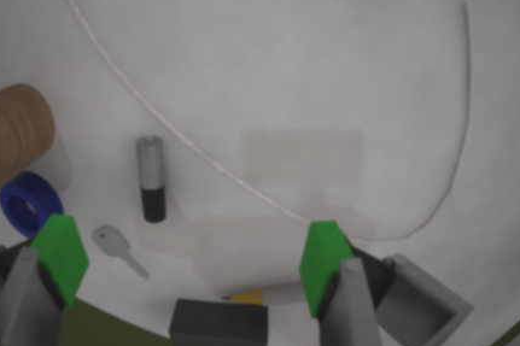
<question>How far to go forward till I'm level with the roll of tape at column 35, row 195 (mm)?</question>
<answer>67 millimeters</answer>
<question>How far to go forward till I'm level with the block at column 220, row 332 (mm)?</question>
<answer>40 millimeters</answer>
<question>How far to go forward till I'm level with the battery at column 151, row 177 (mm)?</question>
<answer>61 millimeters</answer>
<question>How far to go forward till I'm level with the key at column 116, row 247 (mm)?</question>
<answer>75 millimeters</answer>
